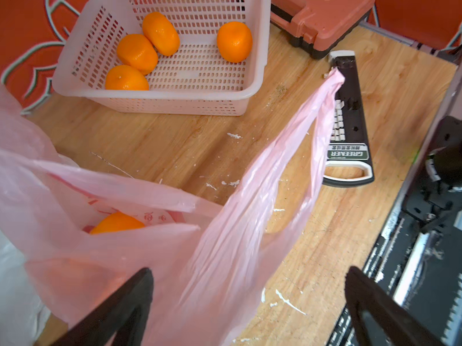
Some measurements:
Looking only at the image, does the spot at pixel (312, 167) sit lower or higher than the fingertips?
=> higher
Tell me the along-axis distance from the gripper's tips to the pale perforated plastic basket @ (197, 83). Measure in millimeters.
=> 393
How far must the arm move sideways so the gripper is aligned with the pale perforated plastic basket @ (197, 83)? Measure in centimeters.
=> 11.4 to the left
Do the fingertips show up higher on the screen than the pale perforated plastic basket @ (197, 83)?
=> no
